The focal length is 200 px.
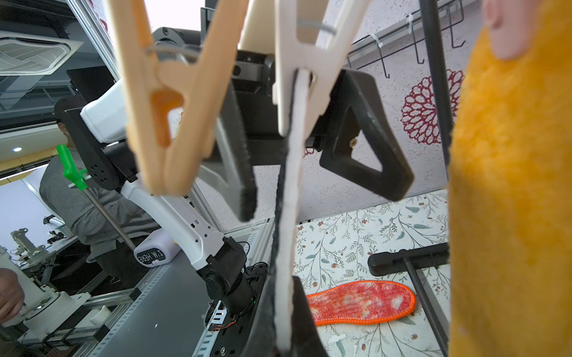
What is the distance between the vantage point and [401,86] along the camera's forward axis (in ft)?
1.651

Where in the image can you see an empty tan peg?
(167, 102)

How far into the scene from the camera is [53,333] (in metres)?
0.651

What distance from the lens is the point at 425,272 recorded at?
34.7 centimetres

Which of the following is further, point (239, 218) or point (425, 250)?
point (425, 250)

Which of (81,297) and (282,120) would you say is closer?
(282,120)

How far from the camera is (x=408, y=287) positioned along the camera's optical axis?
1.105 feet

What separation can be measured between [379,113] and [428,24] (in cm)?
21.3

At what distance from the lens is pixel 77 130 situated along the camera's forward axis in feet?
0.969

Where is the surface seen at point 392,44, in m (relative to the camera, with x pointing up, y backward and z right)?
(0.276, -0.453, 0.246)

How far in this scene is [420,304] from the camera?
0.310 meters

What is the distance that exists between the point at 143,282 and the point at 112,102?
707 millimetres

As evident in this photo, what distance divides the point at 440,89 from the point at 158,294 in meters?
0.843

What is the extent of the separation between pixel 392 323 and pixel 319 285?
0.144 m

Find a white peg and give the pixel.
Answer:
[297, 61]

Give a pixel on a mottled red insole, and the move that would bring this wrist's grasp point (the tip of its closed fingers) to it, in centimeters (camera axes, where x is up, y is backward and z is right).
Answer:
(362,304), offset (-15.4, -24.2, 13.2)

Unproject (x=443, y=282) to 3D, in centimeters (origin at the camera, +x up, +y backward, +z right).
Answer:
(-16.3, -32.3, 25.9)

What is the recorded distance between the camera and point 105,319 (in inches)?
25.55

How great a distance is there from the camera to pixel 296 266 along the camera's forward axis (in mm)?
489

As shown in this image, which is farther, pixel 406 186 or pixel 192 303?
pixel 192 303
